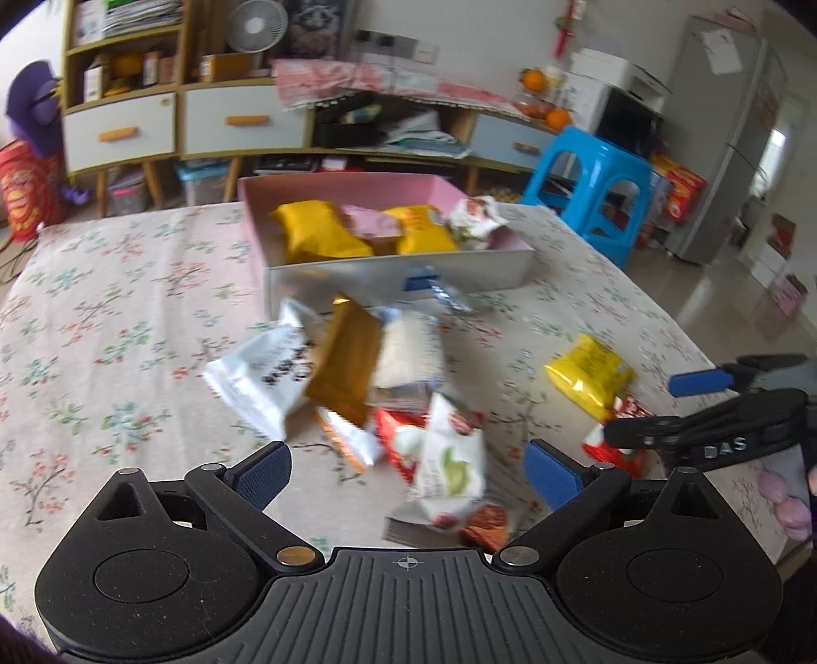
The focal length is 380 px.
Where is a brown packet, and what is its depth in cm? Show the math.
Pixel: (347, 368)
Opposite edges: (319, 351), (374, 369)
Size in the image = √((374 - 319)² + (369 - 351)²) = 58 px
Real size ≈ 3.5 cm
Depth = focal length × real size / size in the image = 380 × 3.5 / 58 = 22.9 cm
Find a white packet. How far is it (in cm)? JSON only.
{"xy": [266, 372], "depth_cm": 20.9}
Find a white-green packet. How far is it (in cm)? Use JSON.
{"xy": [450, 459], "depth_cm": 16.3}
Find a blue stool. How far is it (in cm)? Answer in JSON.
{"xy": [592, 184], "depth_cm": 99.3}
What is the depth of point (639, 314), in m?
0.417
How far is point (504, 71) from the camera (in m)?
1.204
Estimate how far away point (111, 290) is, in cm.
26.2
